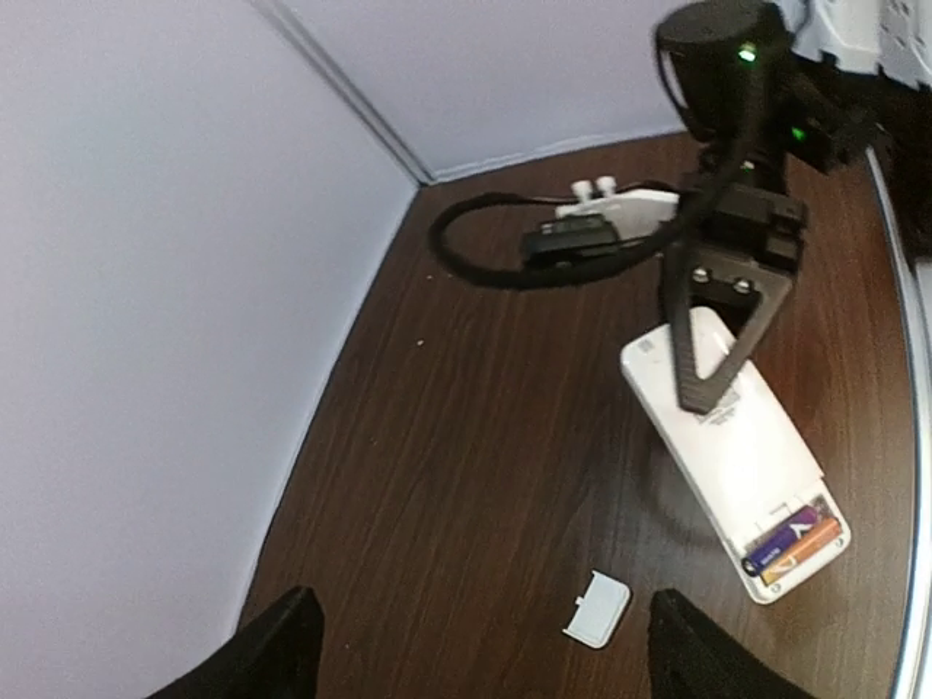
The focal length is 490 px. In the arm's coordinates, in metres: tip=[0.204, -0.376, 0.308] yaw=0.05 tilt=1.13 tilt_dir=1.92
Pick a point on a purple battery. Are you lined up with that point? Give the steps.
Purple battery: pixel (794, 527)
Where the gripper would land if lowered straight down: (696, 636)
Error right in the picture ≈ 0.074 m
Error up in the picture ≈ 0.033 m
Picture right, in the arm's axes = (cos(yaw), sin(yaw)) = (cos(0.05), sin(0.05)) = (0.999, 0.050)
Picture up, in the arm's axes = (-sin(yaw), cos(yaw)) = (-0.050, 0.999)
Move = error right × picture right + error up × picture up = 0.074 × (0.999, 0.050) + 0.033 × (-0.050, 0.999) = (0.072, 0.037) m
New position = tip + move = (0.204, -0.376) + (0.072, 0.037) = (0.276, -0.339) m
Distance to move = √(0.072² + 0.037²) = 0.081 m
Lined up (within 0.02 m)? 0.081 ≥ 0.02, so no
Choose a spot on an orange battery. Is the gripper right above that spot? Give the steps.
Orange battery: pixel (826, 530)
Where the gripper would land if lowered straight down: (696, 636)
Error right in the picture ≈ 0.089 m
Error up in the picture ≈ 0.029 m
Picture right, in the arm's axes = (cos(yaw), sin(yaw)) = (cos(0.05), sin(0.05)) = (0.999, 0.050)
Picture up, in the arm's axes = (-sin(yaw), cos(yaw)) = (-0.050, 0.999)
Move = error right × picture right + error up × picture up = 0.089 × (0.999, 0.050) + 0.029 × (-0.050, 0.999) = (0.087, 0.033) m
New position = tip + move = (0.204, -0.376) + (0.087, 0.033) = (0.291, -0.343) m
Distance to move = √(0.087² + 0.033²) = 0.093 m
Lined up (within 0.02 m)? 0.093 ≥ 0.02, so no
